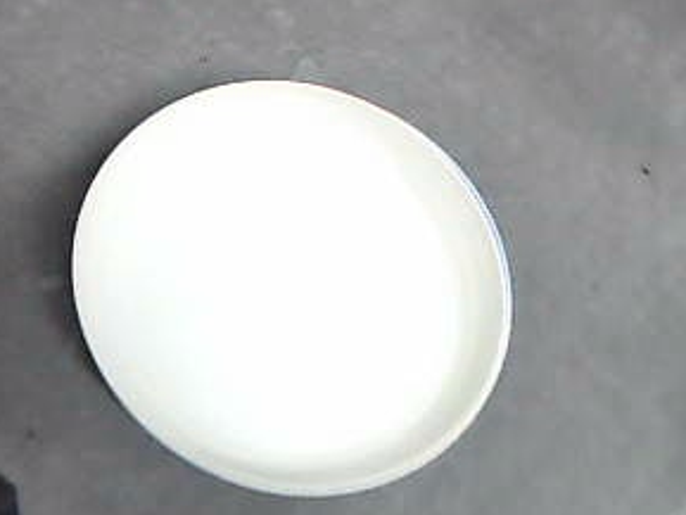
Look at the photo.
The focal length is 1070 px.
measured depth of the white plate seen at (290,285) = 52 centimetres.
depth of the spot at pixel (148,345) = 49 centimetres.
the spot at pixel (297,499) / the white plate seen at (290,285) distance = 10 centimetres.
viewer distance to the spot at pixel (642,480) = 53 centimetres.
